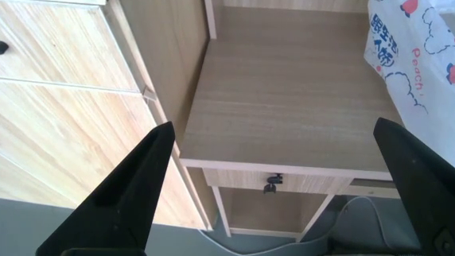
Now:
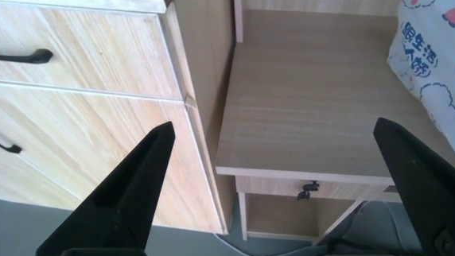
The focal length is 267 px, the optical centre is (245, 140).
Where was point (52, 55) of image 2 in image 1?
[7, 47]
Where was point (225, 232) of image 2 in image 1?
[209, 228]
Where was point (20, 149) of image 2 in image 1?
out of view
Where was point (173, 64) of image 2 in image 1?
[124, 56]
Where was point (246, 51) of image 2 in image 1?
[220, 46]
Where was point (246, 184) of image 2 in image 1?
[215, 177]
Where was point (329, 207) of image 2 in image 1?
[309, 203]
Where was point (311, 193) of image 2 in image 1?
[277, 186]
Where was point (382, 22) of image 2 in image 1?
[357, 19]
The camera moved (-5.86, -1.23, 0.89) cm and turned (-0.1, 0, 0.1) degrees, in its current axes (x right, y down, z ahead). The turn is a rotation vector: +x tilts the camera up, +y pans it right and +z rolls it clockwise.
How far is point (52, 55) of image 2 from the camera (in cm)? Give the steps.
Same point in image 1: (7, 47)
Lens distortion: small
Without the rotation = (7, 47) rotated by (0.1, 0, -0.1) degrees = (7, 47)
Disparity in x = 7 - 52 = -45 px
Pixels from centre = 7 - 245 = -238 px
Depth = (focal length × move right - pixels from centre × move ahead) / disparity = (267 × (-5.86) - (-238) × 0.89) / (-45) = (-1564.62 - (-211.82)) / (-45) = -1352.8 / (-45) = 30.1 cm
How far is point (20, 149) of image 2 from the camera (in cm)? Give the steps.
Same point in image 1: out of view, so can't triangulate
Depth ≈ 54.2 cm
